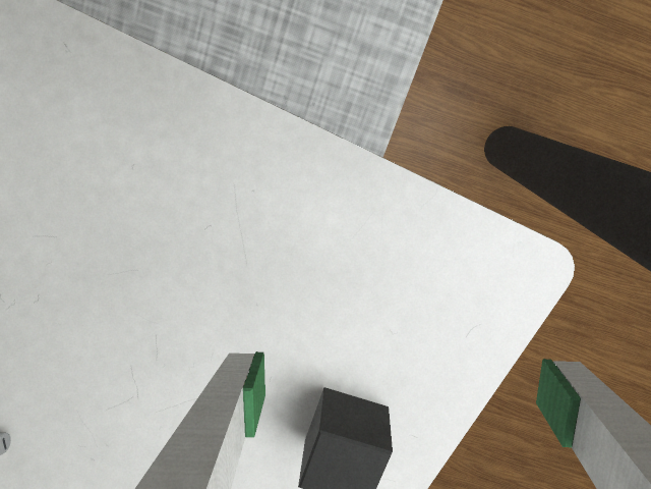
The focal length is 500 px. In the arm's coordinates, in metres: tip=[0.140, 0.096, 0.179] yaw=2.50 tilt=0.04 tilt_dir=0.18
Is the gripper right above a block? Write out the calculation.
Block: at (346, 443)
Where the gripper would land: (383, 254)
Offset right in the image ≈ -0.014 m
Offset up in the image ≈ -0.078 m
Image right, in the arm's axes = (cos(yaw), sin(yaw)) = (cos(2.50), sin(2.50)) = (-0.801, 0.598)
Image up, in the arm's axes = (-sin(yaw), cos(yaw)) = (-0.598, -0.801)
Move = offset right · image right + offset up · image up = -0.014 · (-0.801, 0.598) + (-0.078) · (-0.598, -0.801) = (0.058, 0.054) m
New position = tip + move = (0.140, 0.096) + (0.058, 0.054) = (0.198, 0.150) m
Length of the move = √(0.058² + 0.054²) = 0.079 m
Lined up (within 0.02 m)? 0.079 ≥ 0.02, so no
